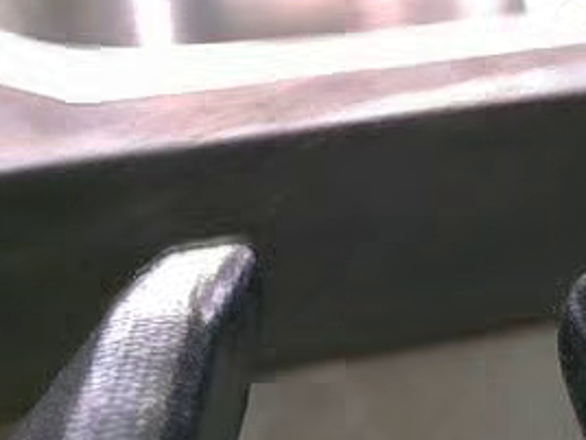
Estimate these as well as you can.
At what distance from the camera does point column 296, row 132 appear? Roughly is fine. around 10 in
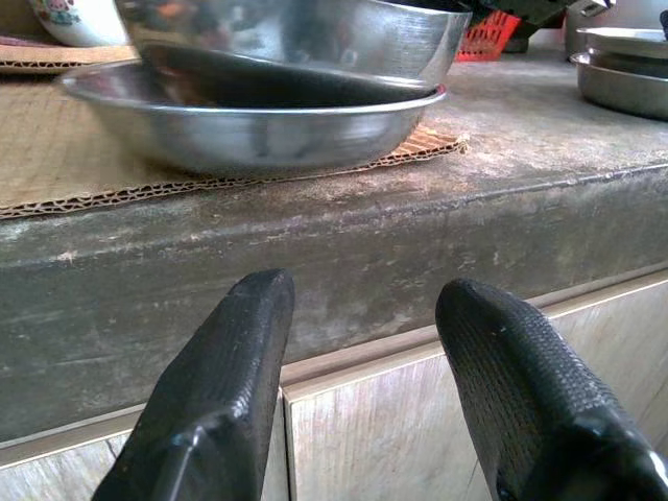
At what distance from the camera does point column 468, row 402 appear? Roughly is fine. around 3 in
